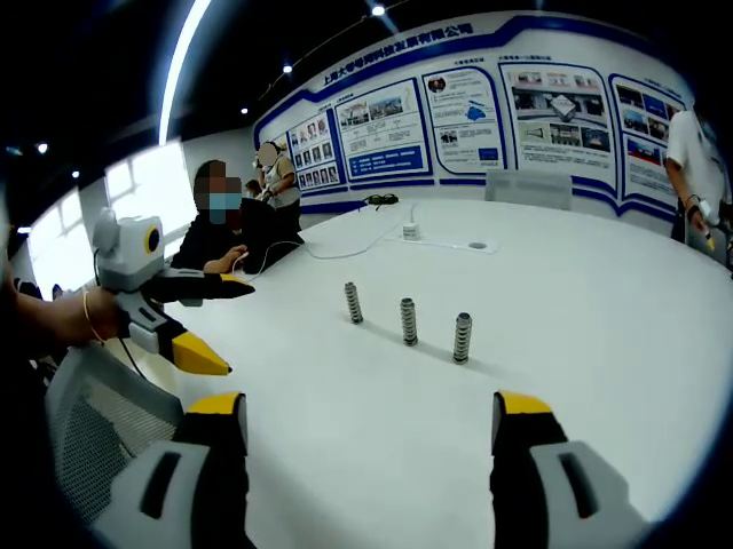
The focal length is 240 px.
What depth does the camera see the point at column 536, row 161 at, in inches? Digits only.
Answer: 57.8
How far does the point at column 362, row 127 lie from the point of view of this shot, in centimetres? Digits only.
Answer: 239.7
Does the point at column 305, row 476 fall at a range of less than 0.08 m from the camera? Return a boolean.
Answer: false
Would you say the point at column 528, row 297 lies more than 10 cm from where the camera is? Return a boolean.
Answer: true
